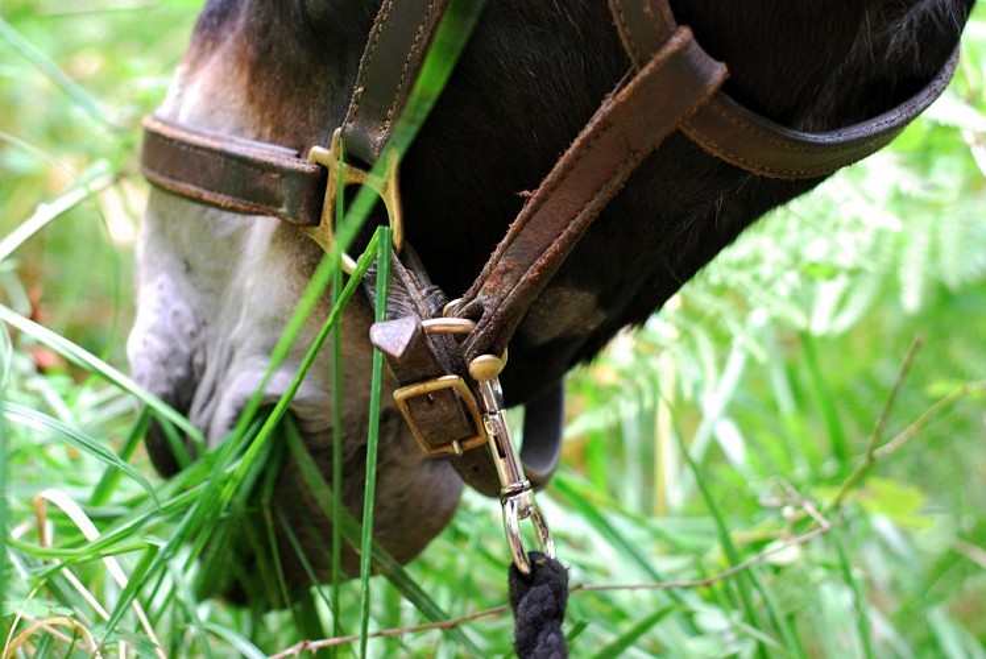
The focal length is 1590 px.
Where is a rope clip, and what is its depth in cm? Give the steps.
Location: (509, 465)
Edge pixels: (483, 355), (530, 571)
Apparent size = √((530 − 483)² + (571 − 355)²) = 221 px
Actual size ≈ 9.7 cm
Depth = focal length × actual size / apparent size = 1590 × 9.7 / 221 = 69.8 cm
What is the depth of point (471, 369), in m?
0.69
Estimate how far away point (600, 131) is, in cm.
65.3
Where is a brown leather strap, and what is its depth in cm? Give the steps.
Location: (584, 186)
Edge pixels: (465, 357), (697, 46)
Apparent size = √((697 − 465)² + (357 − 46)²) = 388 px
Actual size ≈ 16.2 cm
Depth = focal length × actual size / apparent size = 1590 × 16.2 / 388 = 66.4 cm
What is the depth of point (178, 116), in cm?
80.0
